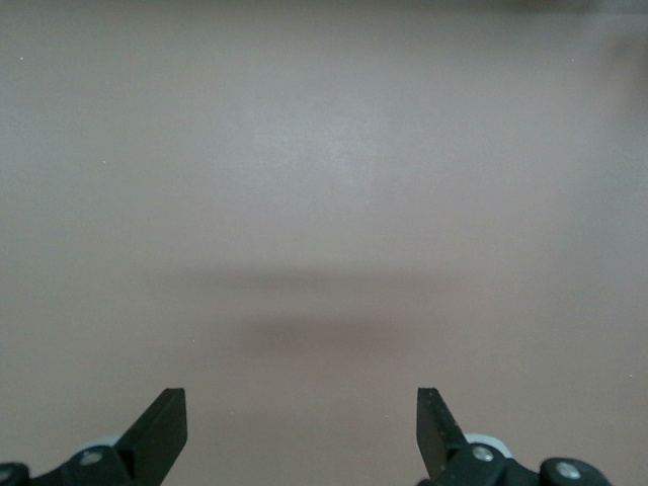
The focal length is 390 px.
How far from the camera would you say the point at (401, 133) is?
54.8 centimeters.
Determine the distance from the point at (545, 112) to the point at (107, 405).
77.0 centimeters.
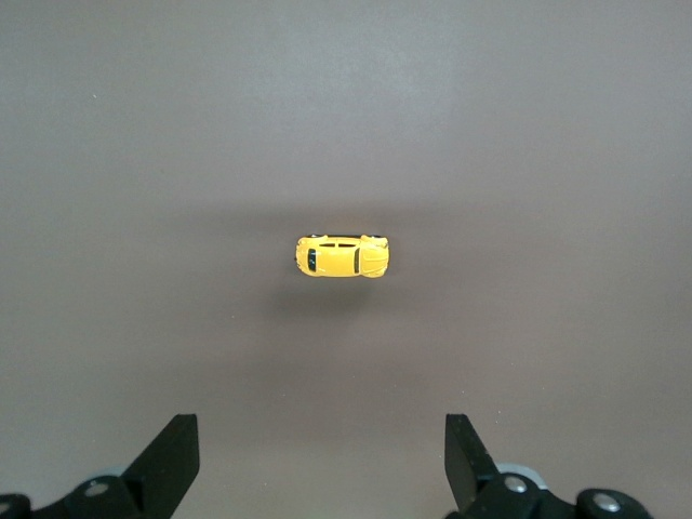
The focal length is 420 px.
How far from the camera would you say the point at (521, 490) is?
10.0 centimeters.
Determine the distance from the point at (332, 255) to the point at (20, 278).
37.7 centimeters.
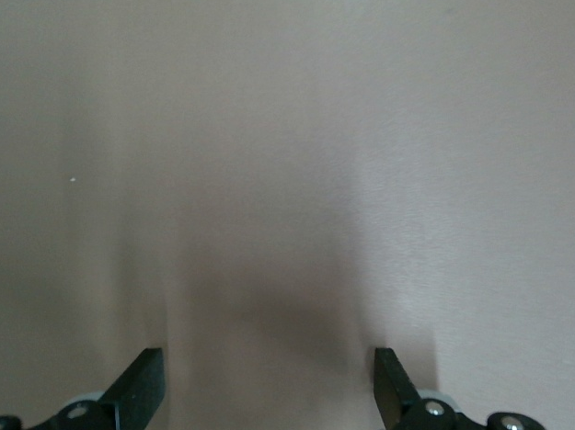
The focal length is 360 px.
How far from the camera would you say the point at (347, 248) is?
15.0 centimeters.
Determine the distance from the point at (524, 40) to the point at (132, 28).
17.5 centimeters.
